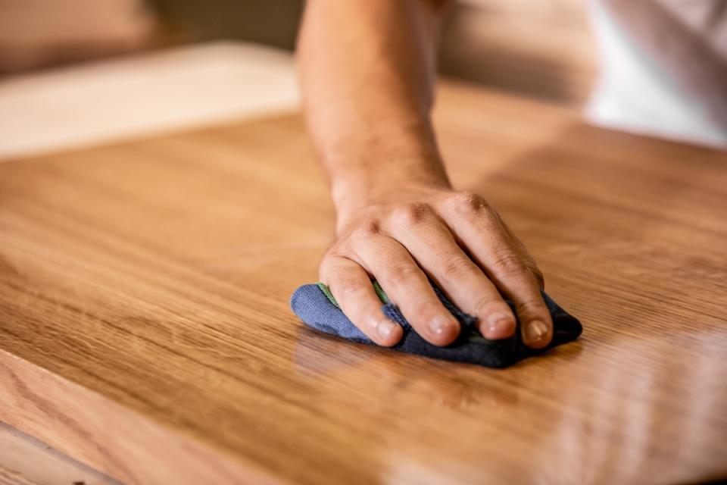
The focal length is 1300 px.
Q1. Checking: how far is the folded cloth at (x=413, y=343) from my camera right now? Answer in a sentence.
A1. The distance between the lens and the folded cloth at (x=413, y=343) is 22.3 inches.

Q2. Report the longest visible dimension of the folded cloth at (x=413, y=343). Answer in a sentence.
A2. The true length of the folded cloth at (x=413, y=343), not its pixel size, is 4.9 inches.

